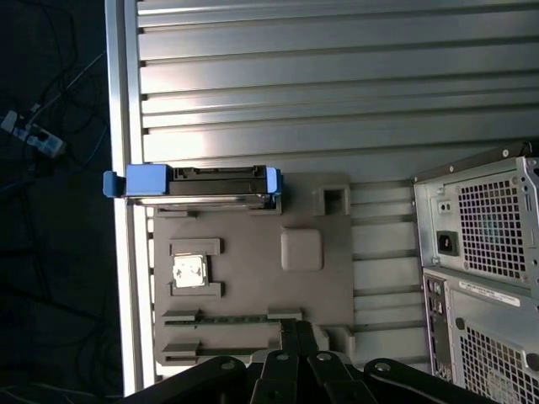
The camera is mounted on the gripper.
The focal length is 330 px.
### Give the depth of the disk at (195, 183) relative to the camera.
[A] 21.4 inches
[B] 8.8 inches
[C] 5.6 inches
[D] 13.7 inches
[B]

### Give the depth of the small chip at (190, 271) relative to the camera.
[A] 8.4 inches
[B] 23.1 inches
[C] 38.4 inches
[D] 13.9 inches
[D]

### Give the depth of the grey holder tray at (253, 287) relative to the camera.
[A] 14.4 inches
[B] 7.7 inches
[A]

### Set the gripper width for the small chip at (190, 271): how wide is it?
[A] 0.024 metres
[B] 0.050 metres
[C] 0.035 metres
[C]

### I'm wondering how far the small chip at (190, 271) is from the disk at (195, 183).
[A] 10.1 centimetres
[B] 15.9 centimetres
[B]

